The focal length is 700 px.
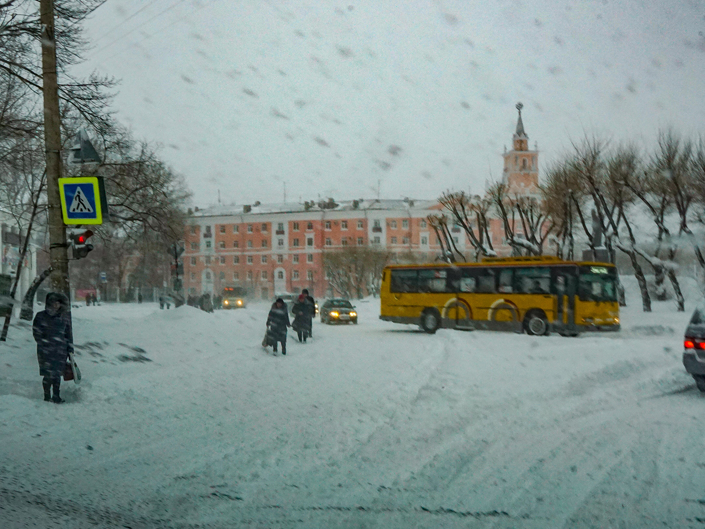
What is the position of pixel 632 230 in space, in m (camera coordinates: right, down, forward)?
(15.77, -1.89, 39.50)

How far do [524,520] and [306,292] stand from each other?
17.6 m

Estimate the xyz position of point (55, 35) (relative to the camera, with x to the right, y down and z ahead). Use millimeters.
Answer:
(-5267, -4060, 12272)

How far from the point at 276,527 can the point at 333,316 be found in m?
33.0

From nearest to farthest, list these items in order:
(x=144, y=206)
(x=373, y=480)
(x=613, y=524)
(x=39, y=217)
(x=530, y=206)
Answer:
(x=613, y=524) → (x=373, y=480) → (x=144, y=206) → (x=39, y=217) → (x=530, y=206)

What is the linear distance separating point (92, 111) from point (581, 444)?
1197cm

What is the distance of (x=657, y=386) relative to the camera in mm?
11980

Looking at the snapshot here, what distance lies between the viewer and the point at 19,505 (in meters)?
5.25

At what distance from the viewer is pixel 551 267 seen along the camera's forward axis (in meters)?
26.2

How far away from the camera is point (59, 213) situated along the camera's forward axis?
1108 cm

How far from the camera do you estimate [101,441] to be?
7.57 meters

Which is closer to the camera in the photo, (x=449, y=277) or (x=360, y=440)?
(x=360, y=440)

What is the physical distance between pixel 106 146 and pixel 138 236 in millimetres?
6966

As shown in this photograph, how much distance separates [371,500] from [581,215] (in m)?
34.5

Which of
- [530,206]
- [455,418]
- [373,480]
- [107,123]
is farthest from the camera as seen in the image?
[530,206]

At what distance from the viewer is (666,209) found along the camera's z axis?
36004mm

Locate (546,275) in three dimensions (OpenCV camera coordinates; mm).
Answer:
(7284, 403, 26304)

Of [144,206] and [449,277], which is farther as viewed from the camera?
[449,277]

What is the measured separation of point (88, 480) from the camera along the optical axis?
5.99 m

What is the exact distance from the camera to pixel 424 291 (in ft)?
97.5

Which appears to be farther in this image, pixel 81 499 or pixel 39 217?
pixel 39 217

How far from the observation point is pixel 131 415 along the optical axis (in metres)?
9.27

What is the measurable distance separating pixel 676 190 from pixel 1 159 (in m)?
29.0
